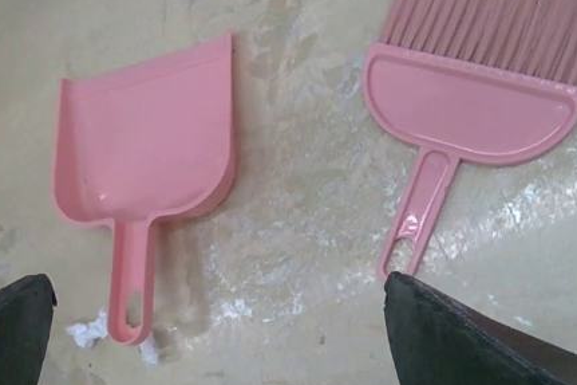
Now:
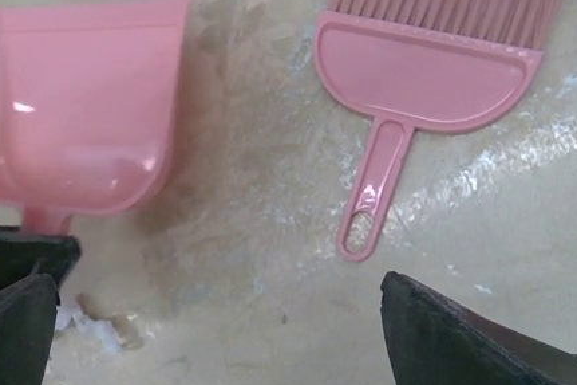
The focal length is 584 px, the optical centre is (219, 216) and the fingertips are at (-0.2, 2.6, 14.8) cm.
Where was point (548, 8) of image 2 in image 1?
out of view
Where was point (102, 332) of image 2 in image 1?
[142, 342]
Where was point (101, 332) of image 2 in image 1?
[141, 342]
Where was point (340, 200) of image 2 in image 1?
[383, 226]
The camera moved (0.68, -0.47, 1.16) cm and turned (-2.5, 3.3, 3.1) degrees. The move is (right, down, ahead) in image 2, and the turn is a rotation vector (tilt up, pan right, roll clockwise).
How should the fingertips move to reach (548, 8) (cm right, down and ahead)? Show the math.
In image 1: out of view, so can't triangulate
Depth ≈ 29.7 cm
Right of the camera ≈ 16.9 cm
Down from the camera ≈ -10.7 cm
From the fingertips = (right, down, depth) - fingertips = (16.9, -10.7, 29.7) - (-0.2, 2.6, 14.8) = (17.1, -13.3, 14.9) cm
If I closed now, would that point be between the fingertips? no
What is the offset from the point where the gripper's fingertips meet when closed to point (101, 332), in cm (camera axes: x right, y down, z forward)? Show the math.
In image 1: (141, 342)
Lens distortion: small, but there's too little parallax to triangulate reliably
Depth ≈ 36.9 cm
Right of the camera = (x - centre x) × depth / focal length = (101 - 219) × 36.9 / 584 = -7.5 cm
Down from the camera = (y - centre y) × depth / focal length = (332 - 216) × 36.9 / 584 = 7.3 cm
From the fingertips = (right, down, depth) - fingertips = (-7.5, 7.3, 36.9) - (-0.2, 2.6, 14.8) = (-7.3, 4.7, 22.1) cm
If I closed now, would that point be between the fingertips? no
